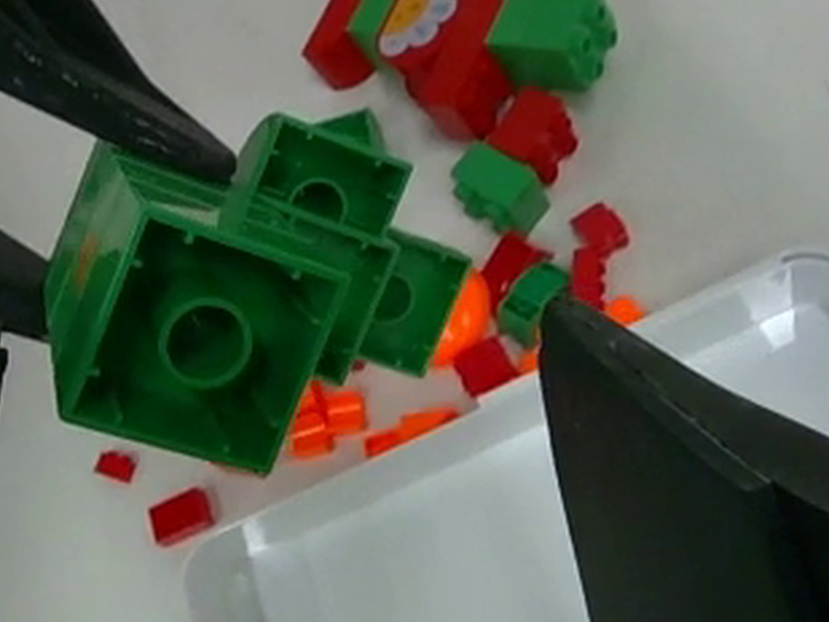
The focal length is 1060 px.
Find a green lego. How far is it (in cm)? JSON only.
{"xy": [554, 33], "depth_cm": 43.2}
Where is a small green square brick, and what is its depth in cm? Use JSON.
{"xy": [500, 189], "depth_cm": 43.2}
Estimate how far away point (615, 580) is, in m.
0.114
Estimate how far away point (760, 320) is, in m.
0.389
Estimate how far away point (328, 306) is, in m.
0.148
